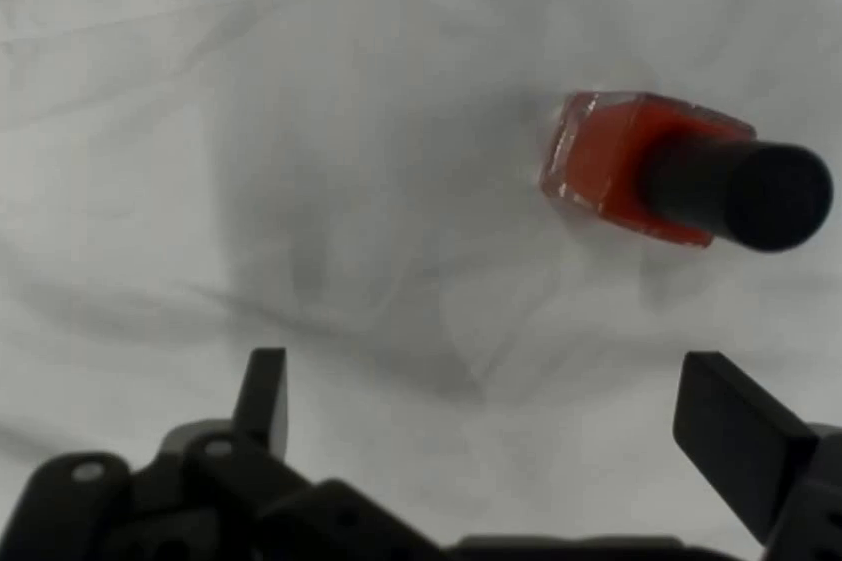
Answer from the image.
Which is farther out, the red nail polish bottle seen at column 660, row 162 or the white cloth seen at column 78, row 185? the white cloth
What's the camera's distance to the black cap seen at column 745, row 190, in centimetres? 11.5 centimetres
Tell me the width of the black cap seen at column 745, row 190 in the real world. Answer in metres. 0.016 metres
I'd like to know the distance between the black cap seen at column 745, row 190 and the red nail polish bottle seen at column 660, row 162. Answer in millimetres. 29 millimetres
